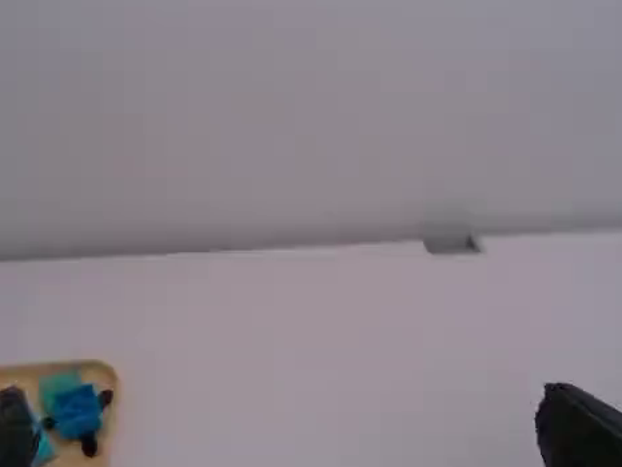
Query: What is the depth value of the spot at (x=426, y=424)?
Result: 42.9 cm or so.
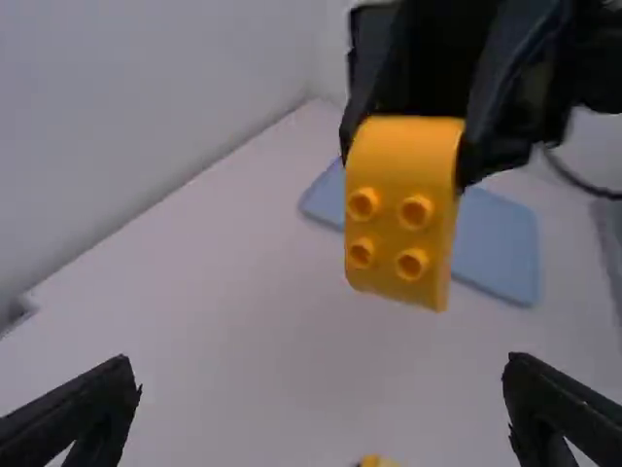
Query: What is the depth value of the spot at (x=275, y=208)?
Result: 59.7 cm or so.
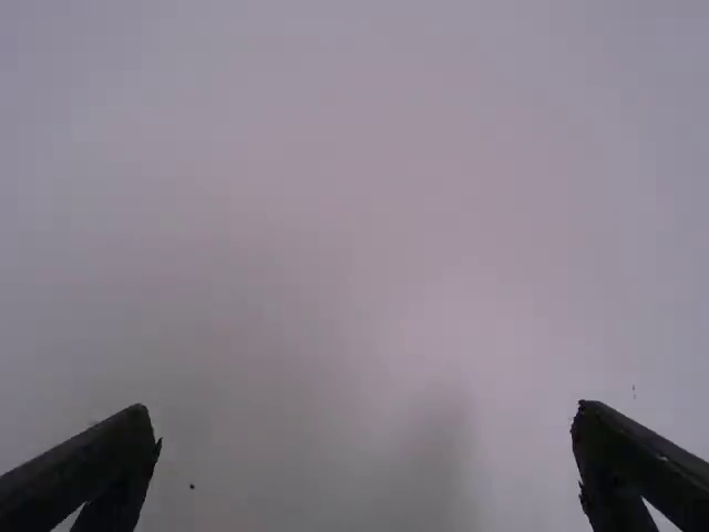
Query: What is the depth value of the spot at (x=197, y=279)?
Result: 14.5 cm or so.
